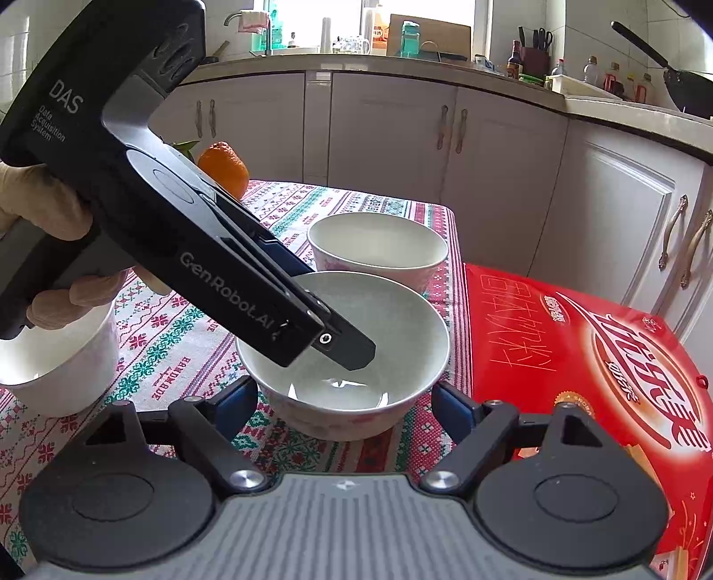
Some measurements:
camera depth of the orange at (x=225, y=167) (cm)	40.5
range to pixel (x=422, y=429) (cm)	17.6
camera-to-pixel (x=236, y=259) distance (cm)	8.5
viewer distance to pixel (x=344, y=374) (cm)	17.7
